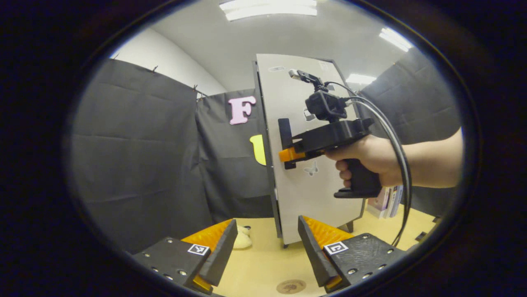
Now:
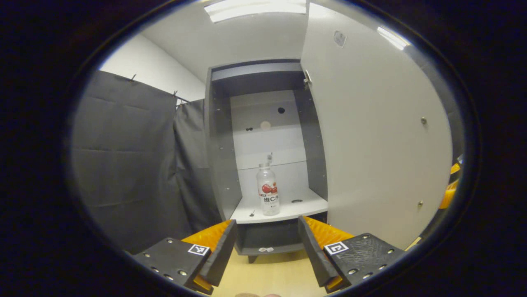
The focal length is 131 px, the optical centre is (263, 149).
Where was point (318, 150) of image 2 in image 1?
hidden
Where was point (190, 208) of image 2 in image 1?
[212, 199]
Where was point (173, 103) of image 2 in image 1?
[193, 96]
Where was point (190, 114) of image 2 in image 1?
[212, 107]
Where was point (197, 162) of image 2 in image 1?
[222, 153]
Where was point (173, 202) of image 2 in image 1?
[195, 193]
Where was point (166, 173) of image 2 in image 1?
[189, 163]
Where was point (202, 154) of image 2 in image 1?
[227, 144]
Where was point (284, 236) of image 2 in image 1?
hidden
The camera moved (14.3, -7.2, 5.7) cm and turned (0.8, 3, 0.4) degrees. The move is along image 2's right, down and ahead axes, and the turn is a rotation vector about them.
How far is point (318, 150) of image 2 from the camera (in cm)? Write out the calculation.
In image 1: hidden, so can't triangulate
Depth by eye ≈ 47.0 cm
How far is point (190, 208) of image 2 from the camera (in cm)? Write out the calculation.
In image 1: (212, 199)
Lens distortion: too large to triangulate
Depth by eye ≈ 91.1 cm
